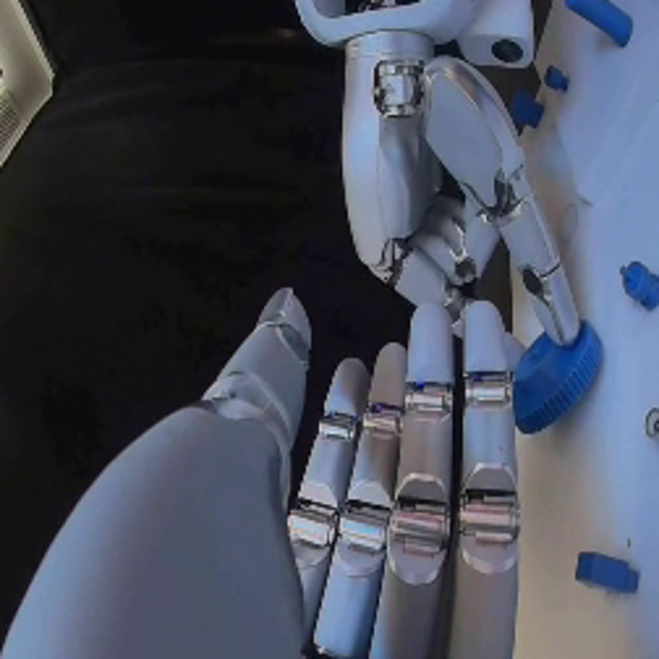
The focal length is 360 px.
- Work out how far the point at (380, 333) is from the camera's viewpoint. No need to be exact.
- ~72 centimetres
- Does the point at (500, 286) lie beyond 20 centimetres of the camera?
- yep
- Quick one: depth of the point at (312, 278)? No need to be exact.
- ~75 centimetres
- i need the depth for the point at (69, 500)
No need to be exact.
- ~53 centimetres
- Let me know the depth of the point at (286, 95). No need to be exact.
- ~94 centimetres
